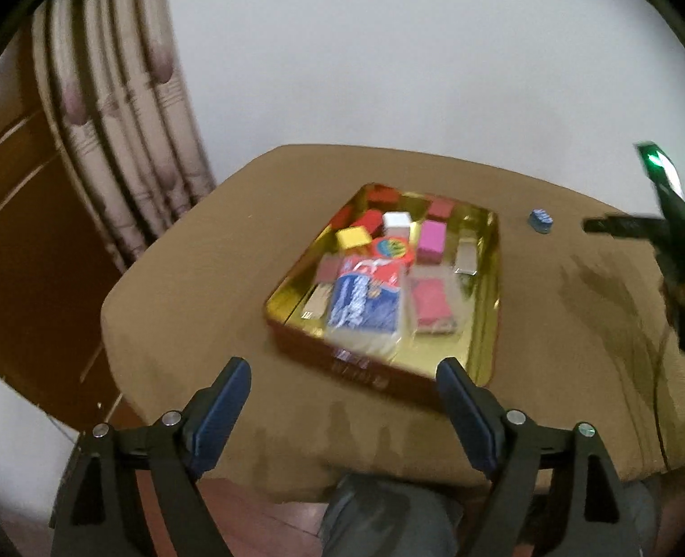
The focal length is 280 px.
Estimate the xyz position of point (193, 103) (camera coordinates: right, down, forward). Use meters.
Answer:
(-0.432, -0.512, 0.592)

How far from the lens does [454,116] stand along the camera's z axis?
448 millimetres

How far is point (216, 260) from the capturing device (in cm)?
31.6

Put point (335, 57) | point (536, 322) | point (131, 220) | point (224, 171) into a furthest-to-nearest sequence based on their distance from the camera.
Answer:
point (224, 171) > point (131, 220) > point (335, 57) > point (536, 322)

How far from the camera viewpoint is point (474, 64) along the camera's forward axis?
0.348 meters

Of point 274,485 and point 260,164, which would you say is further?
point 260,164

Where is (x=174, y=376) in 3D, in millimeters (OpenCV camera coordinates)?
(-158, 92, 212)

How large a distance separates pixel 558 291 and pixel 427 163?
35.2 centimetres

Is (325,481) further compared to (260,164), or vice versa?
(260,164)

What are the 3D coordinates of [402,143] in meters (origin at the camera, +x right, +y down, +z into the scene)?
(0.131, -0.293, 0.538)

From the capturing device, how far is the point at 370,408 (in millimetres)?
194

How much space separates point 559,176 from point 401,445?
0.598m

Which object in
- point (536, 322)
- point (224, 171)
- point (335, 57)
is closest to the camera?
point (536, 322)

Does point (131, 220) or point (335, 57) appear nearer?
point (335, 57)

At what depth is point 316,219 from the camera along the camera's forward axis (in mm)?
378

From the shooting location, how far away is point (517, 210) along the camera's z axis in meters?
0.385

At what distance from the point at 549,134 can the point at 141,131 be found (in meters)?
0.954

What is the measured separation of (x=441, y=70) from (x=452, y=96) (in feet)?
0.195

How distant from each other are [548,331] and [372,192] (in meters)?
0.274

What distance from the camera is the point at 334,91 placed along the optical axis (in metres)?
0.494

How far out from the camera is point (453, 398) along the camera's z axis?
8.9cm

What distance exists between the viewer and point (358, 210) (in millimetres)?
326

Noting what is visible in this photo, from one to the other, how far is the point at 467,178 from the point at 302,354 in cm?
44.0
